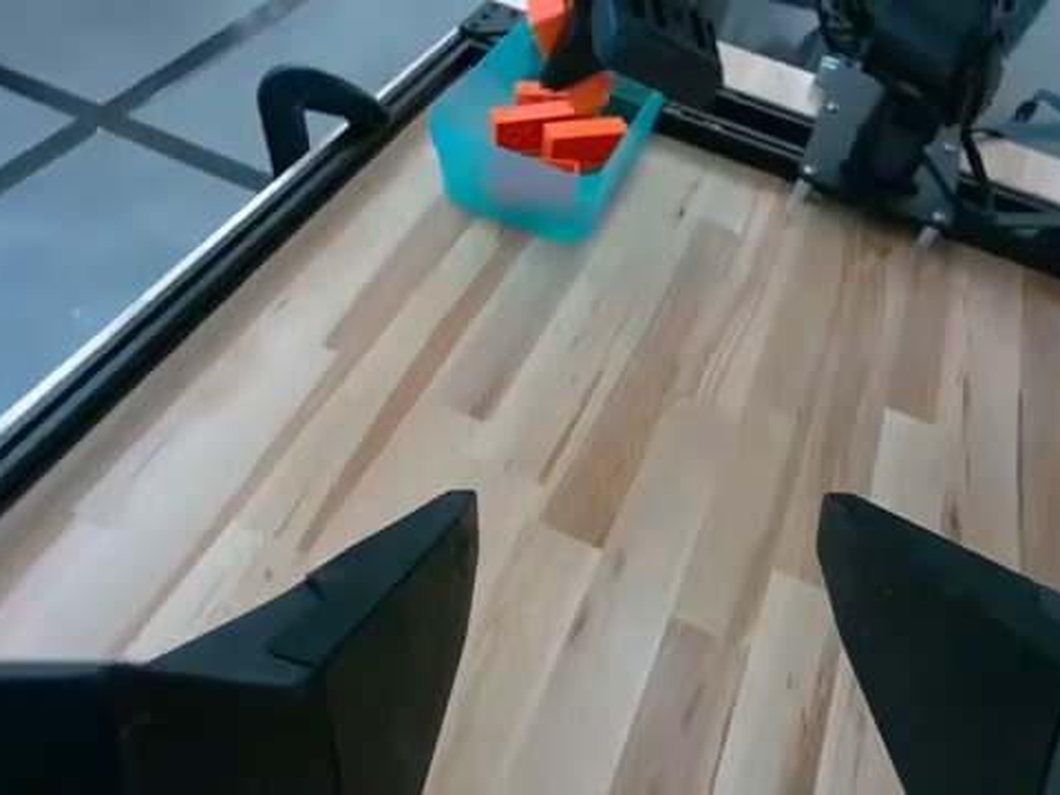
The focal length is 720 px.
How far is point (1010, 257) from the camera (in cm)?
57.1
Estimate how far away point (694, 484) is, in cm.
40.9
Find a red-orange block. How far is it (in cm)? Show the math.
Location: (579, 140)
Endpoints: (541, 148), (616, 142)
Size in pixels = sqrt((616 - 541)**2 + (148 - 142)**2) = 75 px
Actual size ~ 5.6 cm
Depth = focal length * actual size / size in pixels = 720 * 5.6 / 75 = 53.8 cm
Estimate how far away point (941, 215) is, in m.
0.559
